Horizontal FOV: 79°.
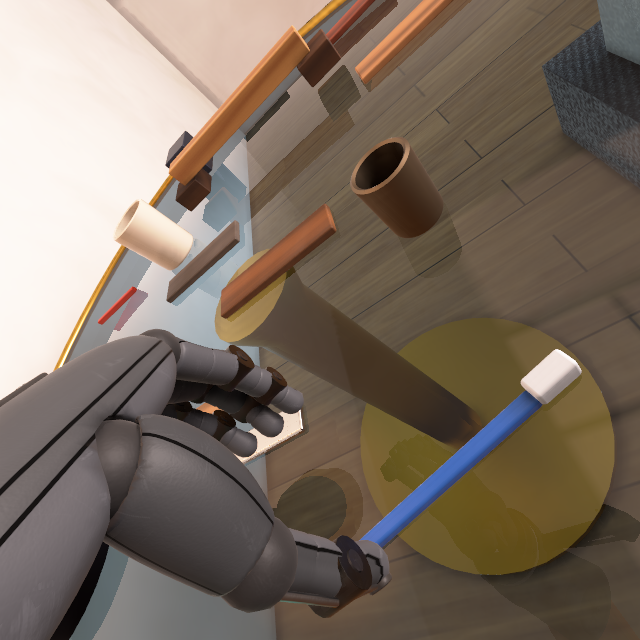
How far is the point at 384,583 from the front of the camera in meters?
0.11

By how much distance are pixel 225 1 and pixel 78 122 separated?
1588 mm

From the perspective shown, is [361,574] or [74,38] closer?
[361,574]

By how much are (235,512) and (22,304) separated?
1096 millimetres

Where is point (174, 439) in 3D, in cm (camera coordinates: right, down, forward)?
(-2.8, 2.3, 7.5)

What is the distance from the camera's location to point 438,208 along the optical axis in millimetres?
258

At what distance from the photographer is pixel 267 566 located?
3.13 inches

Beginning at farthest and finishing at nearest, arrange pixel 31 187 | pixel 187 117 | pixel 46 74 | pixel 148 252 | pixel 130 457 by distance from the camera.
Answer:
pixel 187 117
pixel 46 74
pixel 31 187
pixel 148 252
pixel 130 457

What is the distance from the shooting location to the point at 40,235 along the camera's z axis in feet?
3.48

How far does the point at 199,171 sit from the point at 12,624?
633mm

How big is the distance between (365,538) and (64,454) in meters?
0.17

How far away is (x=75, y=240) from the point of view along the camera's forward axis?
114.6 centimetres

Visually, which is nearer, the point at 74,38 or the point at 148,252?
the point at 148,252

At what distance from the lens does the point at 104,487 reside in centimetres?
6.4

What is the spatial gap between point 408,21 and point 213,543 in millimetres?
508

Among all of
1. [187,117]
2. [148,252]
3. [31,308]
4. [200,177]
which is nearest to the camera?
[148,252]

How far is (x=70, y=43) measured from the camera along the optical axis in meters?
1.71

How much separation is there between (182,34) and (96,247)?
81.76 inches

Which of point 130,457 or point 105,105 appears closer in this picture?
point 130,457

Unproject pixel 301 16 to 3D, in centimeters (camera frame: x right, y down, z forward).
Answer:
(-12.1, -197.7, 250.9)

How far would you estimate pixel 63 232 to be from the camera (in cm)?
112.7

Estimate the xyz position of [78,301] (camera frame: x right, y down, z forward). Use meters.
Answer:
(-0.655, -0.050, 1.044)

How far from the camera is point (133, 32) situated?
231.8 centimetres
